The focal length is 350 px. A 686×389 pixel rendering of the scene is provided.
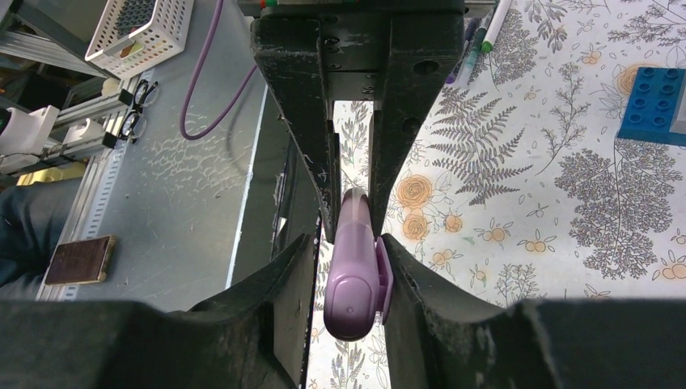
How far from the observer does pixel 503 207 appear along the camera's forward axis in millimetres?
342

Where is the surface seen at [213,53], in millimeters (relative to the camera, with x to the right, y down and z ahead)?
(-260, -282, 678)

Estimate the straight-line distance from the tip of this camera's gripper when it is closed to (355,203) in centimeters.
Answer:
2.2

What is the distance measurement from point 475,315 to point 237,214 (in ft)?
1.510

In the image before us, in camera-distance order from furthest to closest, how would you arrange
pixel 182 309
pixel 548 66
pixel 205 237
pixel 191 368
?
pixel 205 237, pixel 182 309, pixel 548 66, pixel 191 368

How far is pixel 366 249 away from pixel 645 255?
293mm

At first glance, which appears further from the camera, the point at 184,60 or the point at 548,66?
the point at 184,60

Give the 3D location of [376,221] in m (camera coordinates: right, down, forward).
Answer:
(0.015, 0.012, 0.178)

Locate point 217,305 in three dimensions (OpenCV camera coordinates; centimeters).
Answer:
(-2.8, 2.3, 7.4)

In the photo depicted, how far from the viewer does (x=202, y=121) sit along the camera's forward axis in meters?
0.609

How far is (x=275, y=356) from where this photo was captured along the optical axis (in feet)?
0.254

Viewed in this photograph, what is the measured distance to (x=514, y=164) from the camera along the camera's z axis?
35.3cm

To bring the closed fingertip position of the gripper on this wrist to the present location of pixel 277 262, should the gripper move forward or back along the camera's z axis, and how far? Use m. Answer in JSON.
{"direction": "back", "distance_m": 0.042}

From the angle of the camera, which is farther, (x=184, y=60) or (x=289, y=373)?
(x=184, y=60)

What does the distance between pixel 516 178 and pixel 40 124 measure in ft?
3.388

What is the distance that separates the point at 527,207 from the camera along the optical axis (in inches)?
13.06

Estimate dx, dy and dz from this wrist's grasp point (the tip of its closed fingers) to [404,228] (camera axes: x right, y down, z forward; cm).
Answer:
(6.4, 1.4, 22.9)

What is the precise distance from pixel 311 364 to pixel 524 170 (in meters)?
0.296

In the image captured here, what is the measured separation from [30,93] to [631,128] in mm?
3156

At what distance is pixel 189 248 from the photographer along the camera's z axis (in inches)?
19.96

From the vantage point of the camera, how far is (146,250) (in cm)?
54.9

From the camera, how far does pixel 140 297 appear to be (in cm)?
51.5

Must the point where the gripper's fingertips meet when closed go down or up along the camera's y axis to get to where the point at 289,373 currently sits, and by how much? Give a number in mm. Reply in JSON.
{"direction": "down", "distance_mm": 29}

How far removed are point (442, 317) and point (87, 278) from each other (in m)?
0.683

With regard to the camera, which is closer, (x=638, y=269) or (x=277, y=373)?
(x=277, y=373)

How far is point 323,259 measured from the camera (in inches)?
16.03

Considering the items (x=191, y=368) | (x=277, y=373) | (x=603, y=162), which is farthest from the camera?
(x=603, y=162)
